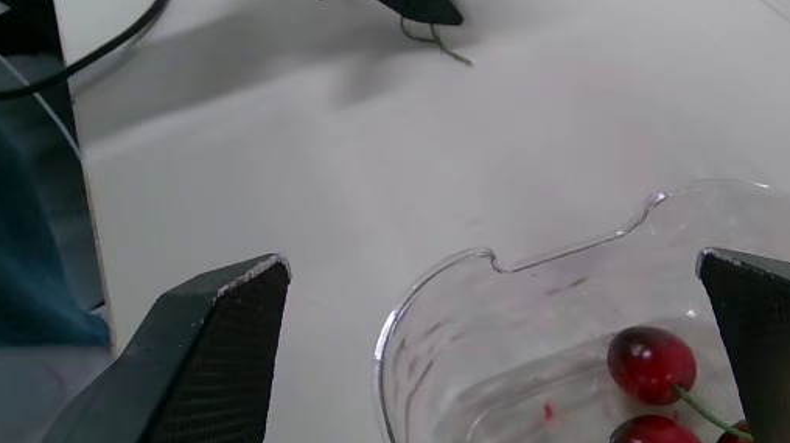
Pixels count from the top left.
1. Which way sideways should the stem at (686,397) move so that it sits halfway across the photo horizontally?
Left.
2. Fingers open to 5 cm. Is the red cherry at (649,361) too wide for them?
No.
